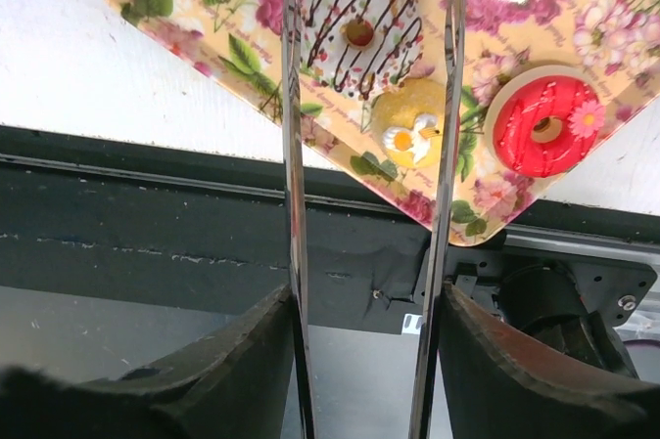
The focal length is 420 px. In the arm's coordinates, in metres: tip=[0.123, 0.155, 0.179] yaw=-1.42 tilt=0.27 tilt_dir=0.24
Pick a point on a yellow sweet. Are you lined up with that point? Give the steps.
Yellow sweet: pixel (407, 109)
Going straight down, the gripper lands at: (373, 136)
Error right in the image ~ 0.020 m
Error up in the image ~ 0.021 m
Image right, in the arm's axes = (cos(yaw), sin(yaw)) = (cos(-1.42), sin(-1.42)) = (0.150, -0.989)
Image up, in the arm's axes = (-sin(yaw), cos(yaw)) = (0.989, 0.150)
Move = error right * image right + error up * image up = 0.020 * (0.150, -0.989) + 0.021 * (0.989, 0.150) = (0.024, -0.017) m
New position = tip + move = (0.123, 0.155) + (0.024, -0.017) = (0.147, 0.138) m
Length of the move = sqrt(0.024**2 + (-0.017)**2) = 0.029 m
Lined up (within 0.02 m)? 0.029 >= 0.02, so no
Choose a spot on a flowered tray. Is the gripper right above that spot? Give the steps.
Flowered tray: pixel (633, 41)
Going straight down, the gripper lands at: (373, 136)
Error right in the image ~ 0.152 m
Error up in the image ~ 0.054 m
Image right, in the arm's axes = (cos(yaw), sin(yaw)) = (cos(-1.42), sin(-1.42)) = (0.150, -0.989)
Image up, in the arm's axes = (-sin(yaw), cos(yaw)) = (0.989, 0.150)
Move = error right * image right + error up * image up = 0.152 * (0.150, -0.989) + 0.054 * (0.989, 0.150) = (0.076, -0.142) m
New position = tip + move = (0.123, 0.155) + (0.076, -0.142) = (0.199, 0.013) m
Length of the move = sqrt(0.076**2 + (-0.142)**2) = 0.161 m
Lined up (within 0.02 m)? 0.161 >= 0.02, so no
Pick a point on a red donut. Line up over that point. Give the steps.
Red donut: pixel (557, 97)
Going straight down, the gripper lands at: (373, 136)
Error right in the image ~ 0.104 m
Error up in the image ~ 0.030 m
Image right, in the arm's axes = (cos(yaw), sin(yaw)) = (cos(-1.42), sin(-1.42)) = (0.150, -0.989)
Image up, in the arm's axes = (-sin(yaw), cos(yaw)) = (0.989, 0.150)
Move = error right * image right + error up * image up = 0.104 * (0.150, -0.989) + 0.030 * (0.989, 0.150) = (0.045, -0.098) m
New position = tip + move = (0.123, 0.155) + (0.045, -0.098) = (0.168, 0.057) m
Length of the move = sqrt(0.045**2 + (-0.098)**2) = 0.108 m
Lined up before the move (within 0.02 m)? 0.108 >= 0.02, so no
